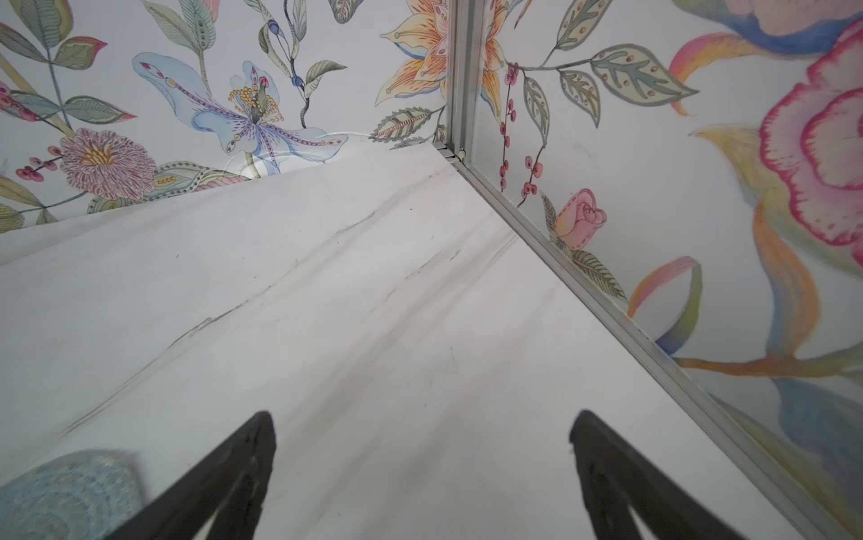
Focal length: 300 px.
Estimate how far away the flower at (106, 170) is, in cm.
37.3
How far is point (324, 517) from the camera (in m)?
0.156
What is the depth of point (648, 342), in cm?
26.9
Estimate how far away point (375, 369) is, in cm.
21.1
